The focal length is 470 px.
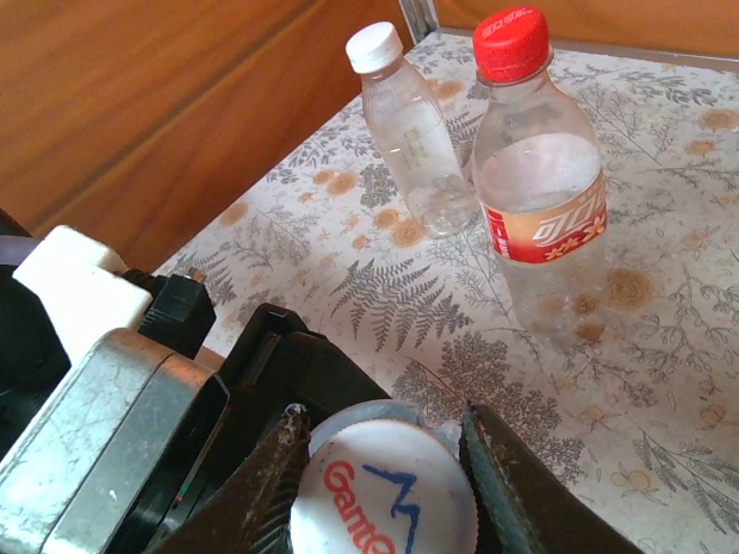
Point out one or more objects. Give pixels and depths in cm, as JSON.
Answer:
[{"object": "plain bottle", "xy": [409, 137], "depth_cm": 38.1}, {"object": "red-label bottle", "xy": [540, 195], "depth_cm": 22.7}, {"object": "printed cap", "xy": [383, 506], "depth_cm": 7.0}]

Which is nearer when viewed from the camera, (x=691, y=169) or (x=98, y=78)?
(x=691, y=169)

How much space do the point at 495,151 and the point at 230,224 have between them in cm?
49.4

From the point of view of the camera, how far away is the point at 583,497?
11.34 inches

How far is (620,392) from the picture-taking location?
315 mm

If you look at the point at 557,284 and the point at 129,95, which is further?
the point at 129,95

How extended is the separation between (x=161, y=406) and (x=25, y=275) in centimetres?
4.7

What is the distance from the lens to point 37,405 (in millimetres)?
158

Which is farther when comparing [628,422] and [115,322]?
[628,422]

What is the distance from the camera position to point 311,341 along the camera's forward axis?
0.16 metres

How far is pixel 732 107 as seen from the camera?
41.7 cm

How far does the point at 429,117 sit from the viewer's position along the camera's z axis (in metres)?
0.38

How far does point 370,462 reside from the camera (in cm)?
7.4

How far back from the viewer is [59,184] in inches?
23.61

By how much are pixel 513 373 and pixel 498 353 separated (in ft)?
0.07

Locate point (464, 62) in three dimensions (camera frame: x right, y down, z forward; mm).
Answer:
(134, -303, 652)

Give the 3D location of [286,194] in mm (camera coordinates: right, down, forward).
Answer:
(-113, -112, 637)

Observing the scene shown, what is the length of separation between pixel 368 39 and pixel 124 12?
40.0 centimetres
